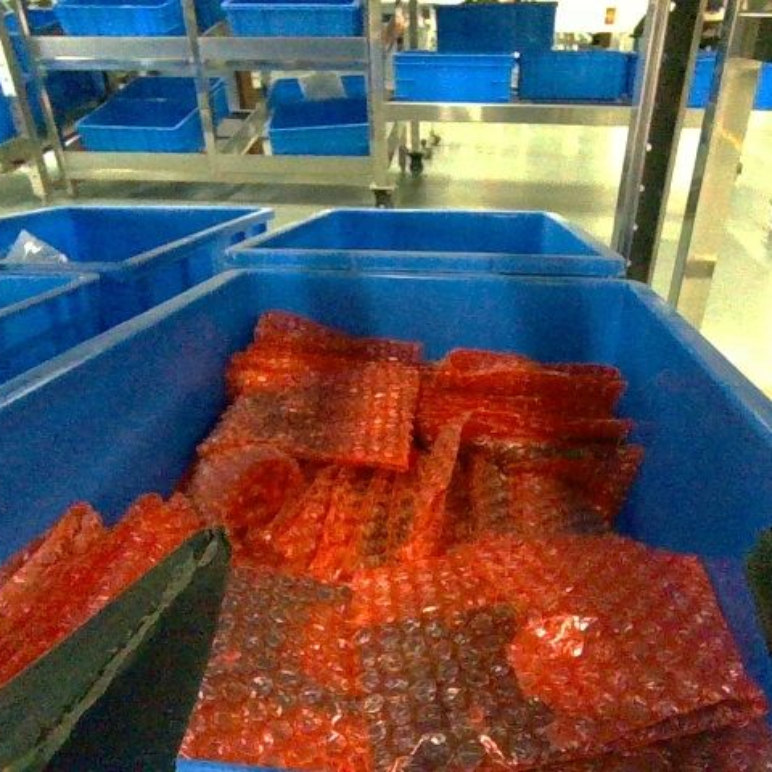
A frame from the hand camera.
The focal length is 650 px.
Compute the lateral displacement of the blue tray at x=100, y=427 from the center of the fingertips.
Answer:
0.18 m to the left
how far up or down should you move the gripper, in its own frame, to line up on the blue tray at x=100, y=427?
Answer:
0.11 m down
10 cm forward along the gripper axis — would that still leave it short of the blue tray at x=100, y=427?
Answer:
Yes
